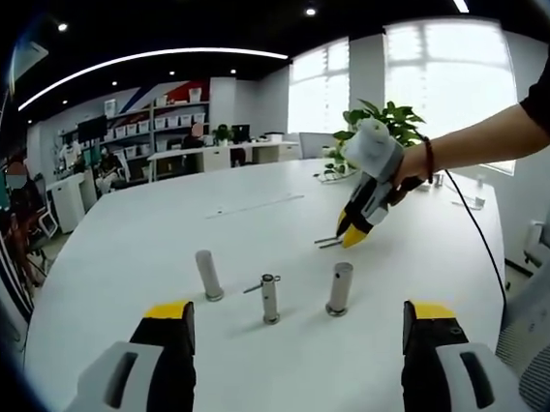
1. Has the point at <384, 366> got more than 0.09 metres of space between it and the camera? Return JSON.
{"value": true}
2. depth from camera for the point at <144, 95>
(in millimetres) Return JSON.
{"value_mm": 4148}
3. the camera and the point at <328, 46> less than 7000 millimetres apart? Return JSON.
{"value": true}
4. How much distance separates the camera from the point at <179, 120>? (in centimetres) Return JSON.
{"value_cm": 456.2}
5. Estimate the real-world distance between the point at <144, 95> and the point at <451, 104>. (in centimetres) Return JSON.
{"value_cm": 644.9}
